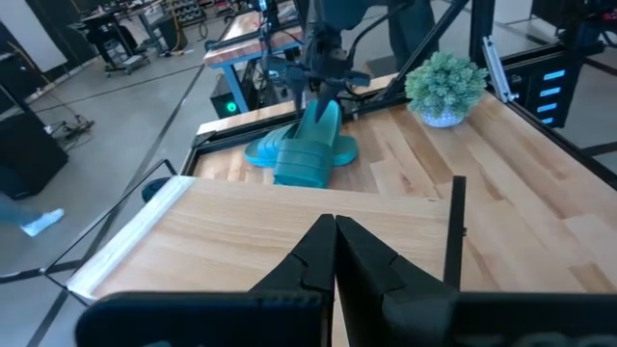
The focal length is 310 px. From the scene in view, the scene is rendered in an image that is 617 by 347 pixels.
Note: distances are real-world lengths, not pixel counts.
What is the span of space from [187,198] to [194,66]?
5.226m

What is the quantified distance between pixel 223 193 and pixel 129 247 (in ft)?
0.421

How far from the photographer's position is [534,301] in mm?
35

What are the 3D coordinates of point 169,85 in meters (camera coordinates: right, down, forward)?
(-2.051, -1.321, 4.513)

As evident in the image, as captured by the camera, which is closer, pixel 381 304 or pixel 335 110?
pixel 381 304

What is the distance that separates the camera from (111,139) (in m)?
3.509

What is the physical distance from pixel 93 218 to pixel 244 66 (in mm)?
1655

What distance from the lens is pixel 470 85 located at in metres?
0.552

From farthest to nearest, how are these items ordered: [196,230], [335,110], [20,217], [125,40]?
[125,40], [20,217], [335,110], [196,230]

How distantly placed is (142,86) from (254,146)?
493.1 centimetres

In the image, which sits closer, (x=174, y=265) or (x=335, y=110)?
(x=174, y=265)

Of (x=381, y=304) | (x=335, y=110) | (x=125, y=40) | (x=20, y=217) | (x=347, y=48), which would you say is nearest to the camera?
(x=381, y=304)

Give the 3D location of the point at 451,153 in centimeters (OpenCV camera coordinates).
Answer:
(26.2, -4.2, 57.9)

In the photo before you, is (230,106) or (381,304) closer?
(381,304)

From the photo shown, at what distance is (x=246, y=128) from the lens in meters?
0.838

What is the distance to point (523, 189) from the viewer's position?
47.3 centimetres

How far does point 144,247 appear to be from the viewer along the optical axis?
0.374 m

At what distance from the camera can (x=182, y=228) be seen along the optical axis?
0.383m

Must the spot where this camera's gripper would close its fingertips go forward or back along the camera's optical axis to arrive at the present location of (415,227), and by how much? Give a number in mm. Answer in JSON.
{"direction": "forward", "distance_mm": 184}

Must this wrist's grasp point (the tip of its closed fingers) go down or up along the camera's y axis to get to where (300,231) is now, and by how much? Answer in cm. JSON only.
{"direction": "down", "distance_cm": 4.0}

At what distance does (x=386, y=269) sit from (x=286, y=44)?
1737 mm

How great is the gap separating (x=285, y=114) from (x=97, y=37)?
5.881 metres

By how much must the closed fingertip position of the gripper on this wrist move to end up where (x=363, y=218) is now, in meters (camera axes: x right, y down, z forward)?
(0.045, 0.024, 0.214)

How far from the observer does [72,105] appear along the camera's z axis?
15.637 feet

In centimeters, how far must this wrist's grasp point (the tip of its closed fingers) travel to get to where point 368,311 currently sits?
4.2

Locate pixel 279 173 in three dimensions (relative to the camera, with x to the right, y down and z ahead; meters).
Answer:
(-0.056, -0.006, 0.562)

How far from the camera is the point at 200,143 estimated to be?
0.837 m
